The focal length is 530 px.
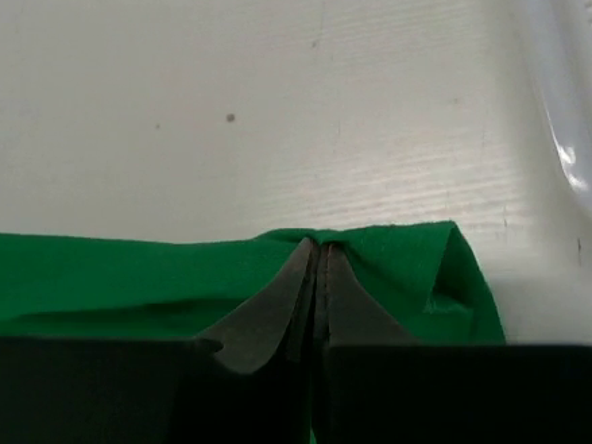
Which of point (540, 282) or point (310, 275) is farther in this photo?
point (540, 282)

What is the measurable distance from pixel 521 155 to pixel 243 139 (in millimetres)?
174

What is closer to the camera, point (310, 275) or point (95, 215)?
point (310, 275)

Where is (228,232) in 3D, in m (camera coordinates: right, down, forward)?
(-0.043, 0.007, 0.347)

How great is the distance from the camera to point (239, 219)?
34.5 cm

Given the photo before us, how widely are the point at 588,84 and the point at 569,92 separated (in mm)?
11

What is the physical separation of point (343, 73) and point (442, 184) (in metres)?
0.10

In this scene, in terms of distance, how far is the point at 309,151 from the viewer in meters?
0.33

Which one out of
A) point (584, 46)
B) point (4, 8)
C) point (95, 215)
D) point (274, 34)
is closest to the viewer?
point (584, 46)

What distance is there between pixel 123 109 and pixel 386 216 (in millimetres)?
206

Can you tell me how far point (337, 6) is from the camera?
0.33 m

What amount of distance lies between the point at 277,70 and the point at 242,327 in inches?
11.14

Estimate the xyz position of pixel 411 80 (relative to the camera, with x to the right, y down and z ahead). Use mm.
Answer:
(70, -86, 312)

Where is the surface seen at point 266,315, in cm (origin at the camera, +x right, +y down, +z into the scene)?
(-0.5, 1.6, 9.2)

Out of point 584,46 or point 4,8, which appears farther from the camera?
point 4,8

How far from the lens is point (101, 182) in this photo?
0.39m

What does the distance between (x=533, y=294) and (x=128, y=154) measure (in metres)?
0.28

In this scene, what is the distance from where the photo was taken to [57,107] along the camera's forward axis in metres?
0.41

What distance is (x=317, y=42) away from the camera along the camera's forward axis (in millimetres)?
336

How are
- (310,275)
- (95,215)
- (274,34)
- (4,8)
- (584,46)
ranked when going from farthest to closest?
(4,8) > (95,215) > (274,34) > (584,46) > (310,275)

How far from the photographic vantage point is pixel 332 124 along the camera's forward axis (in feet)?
1.07

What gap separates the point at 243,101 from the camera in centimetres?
35.1

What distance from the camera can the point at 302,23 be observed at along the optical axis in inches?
13.40
